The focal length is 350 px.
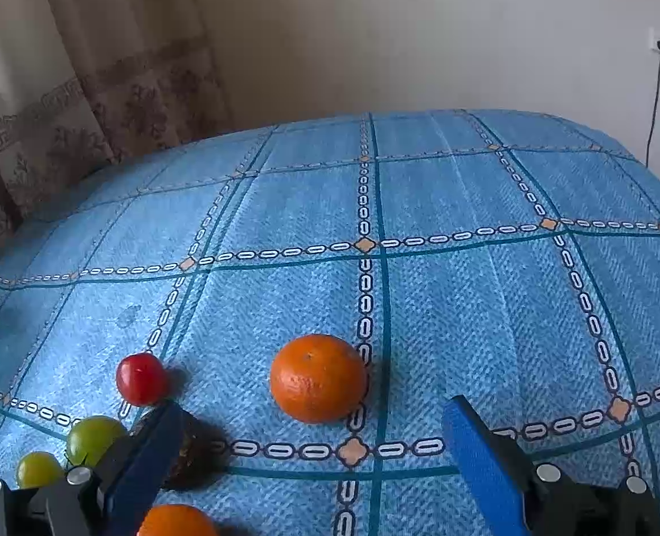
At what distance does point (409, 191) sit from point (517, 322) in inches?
5.48

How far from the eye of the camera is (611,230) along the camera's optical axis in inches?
7.62

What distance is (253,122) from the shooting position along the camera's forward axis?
1058 mm

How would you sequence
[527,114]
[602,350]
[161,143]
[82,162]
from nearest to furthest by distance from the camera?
[602,350] < [527,114] < [82,162] < [161,143]

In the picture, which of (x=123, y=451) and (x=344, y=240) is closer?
(x=123, y=451)

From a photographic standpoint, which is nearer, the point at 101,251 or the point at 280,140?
the point at 101,251

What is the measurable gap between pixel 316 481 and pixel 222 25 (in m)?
1.141

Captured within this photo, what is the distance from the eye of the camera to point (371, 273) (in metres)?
0.206

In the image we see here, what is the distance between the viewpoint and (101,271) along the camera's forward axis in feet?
0.830

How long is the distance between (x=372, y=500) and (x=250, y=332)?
11.1 cm

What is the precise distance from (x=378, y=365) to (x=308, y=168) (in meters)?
0.217

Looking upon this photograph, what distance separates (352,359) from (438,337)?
53mm

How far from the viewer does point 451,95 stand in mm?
925

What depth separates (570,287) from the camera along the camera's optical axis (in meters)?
0.168

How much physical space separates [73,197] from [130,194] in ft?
0.520

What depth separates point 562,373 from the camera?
0.134 m

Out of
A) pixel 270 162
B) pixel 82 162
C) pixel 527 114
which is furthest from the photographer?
pixel 82 162

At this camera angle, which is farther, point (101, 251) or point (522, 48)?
point (522, 48)

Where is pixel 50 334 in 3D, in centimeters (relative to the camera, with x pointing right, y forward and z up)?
(-21.9, 20.9, -4.6)

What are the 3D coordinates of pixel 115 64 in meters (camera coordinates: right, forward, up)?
(-0.440, 0.552, 0.448)

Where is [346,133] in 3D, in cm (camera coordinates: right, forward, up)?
(2.0, 38.4, 15.5)

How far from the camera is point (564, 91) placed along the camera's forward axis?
824 millimetres

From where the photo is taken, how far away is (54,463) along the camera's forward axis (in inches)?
4.75
